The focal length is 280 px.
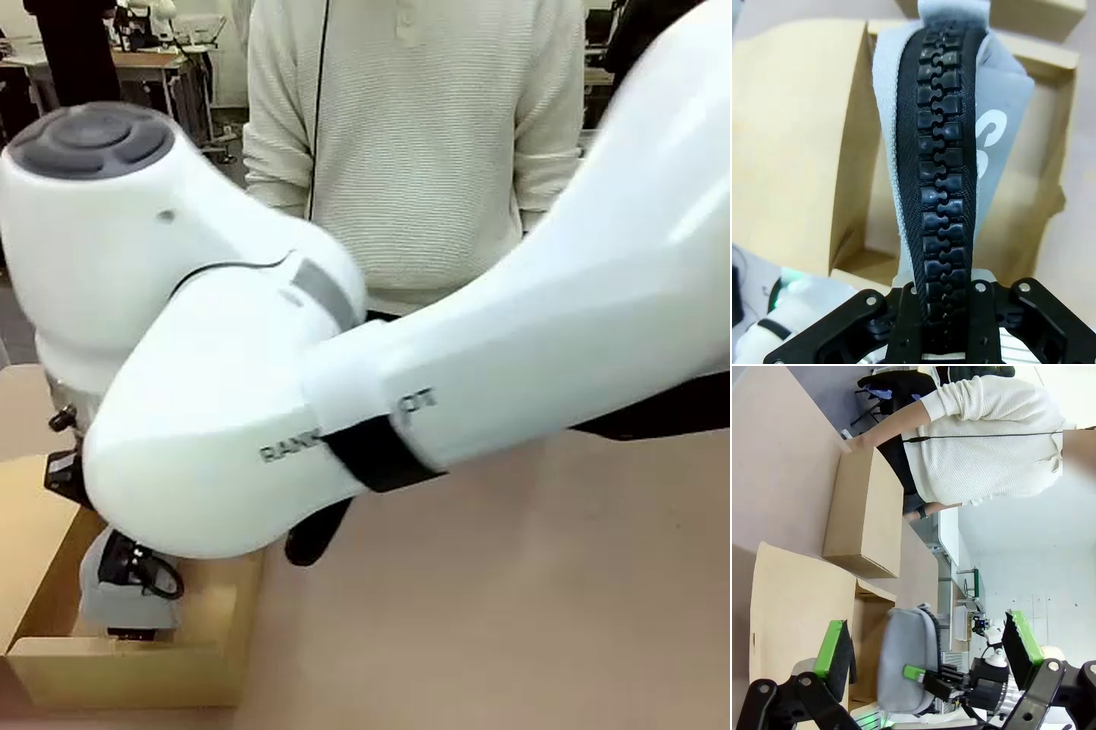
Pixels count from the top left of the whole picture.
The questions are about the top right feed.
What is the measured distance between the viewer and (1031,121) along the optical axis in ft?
0.870

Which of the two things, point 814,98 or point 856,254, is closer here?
point 814,98

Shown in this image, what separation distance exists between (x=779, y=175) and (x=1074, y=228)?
31.3 cm

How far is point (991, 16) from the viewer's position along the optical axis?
0.239m

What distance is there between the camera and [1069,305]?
277 millimetres

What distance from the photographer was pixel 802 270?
0.248 meters

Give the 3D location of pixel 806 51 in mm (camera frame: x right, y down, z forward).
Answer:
(-102, -122, 226)

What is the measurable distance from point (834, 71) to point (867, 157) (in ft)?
0.323

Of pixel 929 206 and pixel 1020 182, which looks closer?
pixel 929 206

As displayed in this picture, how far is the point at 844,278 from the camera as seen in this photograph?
0.241 meters

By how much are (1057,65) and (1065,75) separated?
3.4 centimetres

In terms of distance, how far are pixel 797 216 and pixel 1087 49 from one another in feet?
1.164

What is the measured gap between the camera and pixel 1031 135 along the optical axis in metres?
0.267

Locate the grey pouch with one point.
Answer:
(1004, 128)

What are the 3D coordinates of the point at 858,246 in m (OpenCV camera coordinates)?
(-0.064, 0.074, 0.305)

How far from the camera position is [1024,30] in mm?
251

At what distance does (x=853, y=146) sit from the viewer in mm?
247

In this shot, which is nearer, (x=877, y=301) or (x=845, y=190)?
(x=877, y=301)
